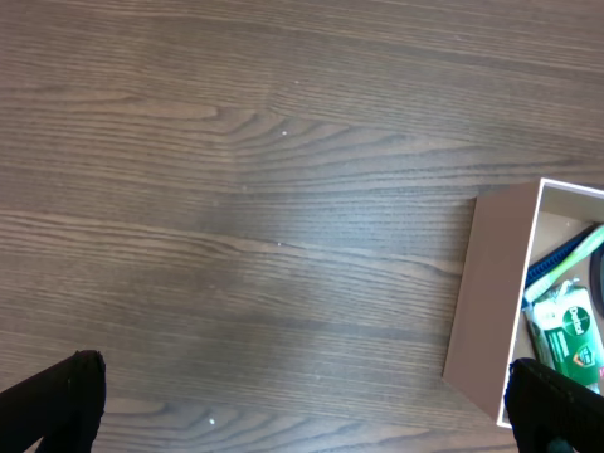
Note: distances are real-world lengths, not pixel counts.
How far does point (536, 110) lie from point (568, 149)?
0.171ft

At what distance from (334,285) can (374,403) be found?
12.0 cm

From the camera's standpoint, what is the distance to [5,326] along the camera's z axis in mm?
379

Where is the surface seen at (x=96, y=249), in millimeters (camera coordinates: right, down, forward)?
(-194, 22, 387)

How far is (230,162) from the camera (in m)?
0.397

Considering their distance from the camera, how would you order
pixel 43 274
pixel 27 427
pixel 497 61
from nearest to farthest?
pixel 27 427
pixel 43 274
pixel 497 61

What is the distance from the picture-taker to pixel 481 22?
419 millimetres

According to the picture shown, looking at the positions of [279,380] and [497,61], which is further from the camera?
[497,61]

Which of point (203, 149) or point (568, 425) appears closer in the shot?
point (568, 425)

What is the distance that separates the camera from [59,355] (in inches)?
14.94

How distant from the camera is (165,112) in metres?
0.397

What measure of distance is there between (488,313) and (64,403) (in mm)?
325

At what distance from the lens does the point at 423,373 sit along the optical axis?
15.53 inches

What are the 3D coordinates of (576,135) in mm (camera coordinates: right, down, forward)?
(287, -95, 417)

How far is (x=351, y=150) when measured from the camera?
15.90 inches

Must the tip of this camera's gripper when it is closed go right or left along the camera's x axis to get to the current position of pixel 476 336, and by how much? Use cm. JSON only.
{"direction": "right", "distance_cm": 14.9}

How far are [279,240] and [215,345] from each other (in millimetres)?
116

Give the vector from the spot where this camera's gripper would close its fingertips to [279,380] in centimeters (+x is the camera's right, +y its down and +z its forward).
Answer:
(-2.2, 11.2, 29.3)

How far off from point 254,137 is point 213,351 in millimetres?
208

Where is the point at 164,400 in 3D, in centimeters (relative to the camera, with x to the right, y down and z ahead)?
(-12.9, 16.3, 38.2)

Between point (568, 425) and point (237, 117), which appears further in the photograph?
point (237, 117)

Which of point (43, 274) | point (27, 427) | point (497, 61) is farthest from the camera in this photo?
point (497, 61)

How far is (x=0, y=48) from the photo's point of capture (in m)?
0.394

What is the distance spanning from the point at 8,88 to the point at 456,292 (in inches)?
18.73

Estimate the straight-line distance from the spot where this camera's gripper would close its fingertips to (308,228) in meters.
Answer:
0.304

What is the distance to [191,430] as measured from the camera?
0.381 metres

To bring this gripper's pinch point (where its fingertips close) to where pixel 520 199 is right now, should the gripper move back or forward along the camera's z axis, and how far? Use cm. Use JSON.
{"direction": "forward", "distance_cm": 23.0}
